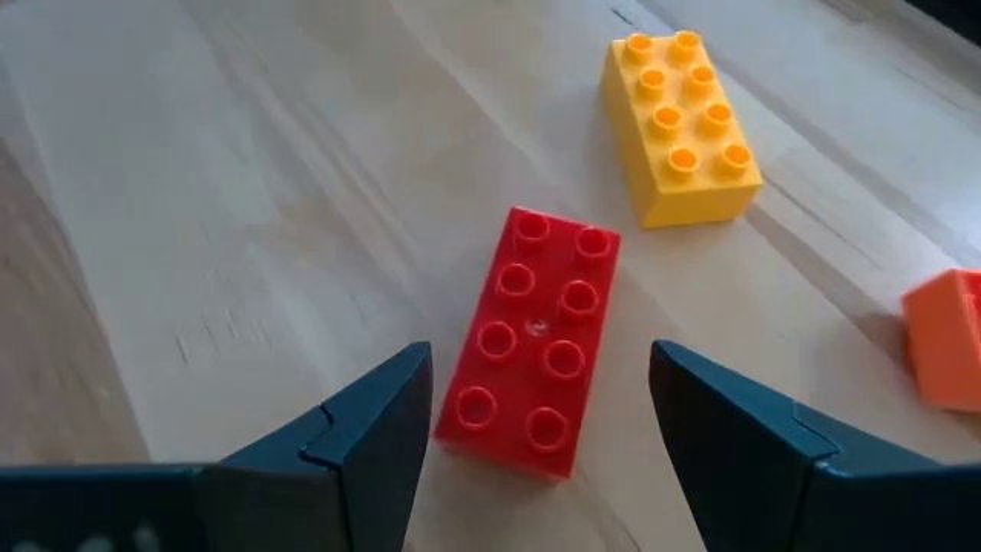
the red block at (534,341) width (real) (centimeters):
3
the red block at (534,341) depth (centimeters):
12
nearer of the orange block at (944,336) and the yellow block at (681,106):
orange block
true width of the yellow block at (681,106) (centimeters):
4
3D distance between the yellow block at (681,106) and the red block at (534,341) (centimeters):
9
